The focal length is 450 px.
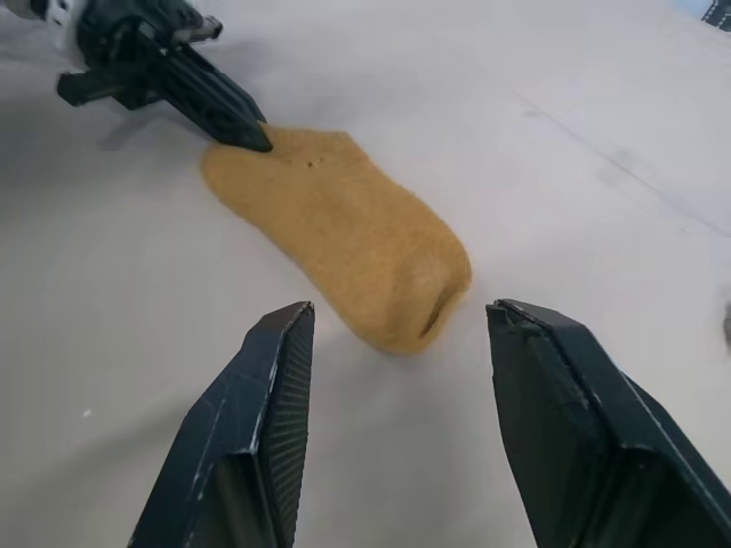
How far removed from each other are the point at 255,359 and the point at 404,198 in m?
0.189

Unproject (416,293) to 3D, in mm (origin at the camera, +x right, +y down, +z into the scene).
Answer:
(26, 10, 208)

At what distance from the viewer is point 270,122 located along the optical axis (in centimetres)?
28.1

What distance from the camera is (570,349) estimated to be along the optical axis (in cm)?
6.9

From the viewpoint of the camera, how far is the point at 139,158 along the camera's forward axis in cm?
24.4

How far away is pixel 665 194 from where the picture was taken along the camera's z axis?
0.970 ft

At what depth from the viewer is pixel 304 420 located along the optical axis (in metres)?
0.086

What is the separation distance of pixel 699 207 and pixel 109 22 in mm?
363

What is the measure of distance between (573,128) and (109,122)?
0.312 metres

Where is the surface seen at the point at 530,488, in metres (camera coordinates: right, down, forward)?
(0.028, 0.035, 0.073)

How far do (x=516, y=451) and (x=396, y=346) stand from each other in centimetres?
10.7

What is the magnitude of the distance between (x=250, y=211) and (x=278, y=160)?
44 mm

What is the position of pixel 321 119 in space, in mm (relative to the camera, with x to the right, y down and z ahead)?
(-25, -99, 291)

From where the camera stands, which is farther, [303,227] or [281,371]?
[303,227]

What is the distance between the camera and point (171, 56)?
0.787ft

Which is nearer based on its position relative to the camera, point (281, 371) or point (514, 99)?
point (281, 371)

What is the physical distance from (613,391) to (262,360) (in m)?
0.052

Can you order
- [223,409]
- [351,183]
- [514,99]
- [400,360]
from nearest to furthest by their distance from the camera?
[223,409], [400,360], [351,183], [514,99]

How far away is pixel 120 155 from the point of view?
24.3 centimetres

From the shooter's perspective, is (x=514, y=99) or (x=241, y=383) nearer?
(x=241, y=383)

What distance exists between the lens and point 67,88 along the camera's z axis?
20.5cm

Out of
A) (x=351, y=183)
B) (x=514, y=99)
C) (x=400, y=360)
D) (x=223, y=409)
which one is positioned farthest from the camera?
(x=514, y=99)

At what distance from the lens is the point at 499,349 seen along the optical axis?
3.56 inches
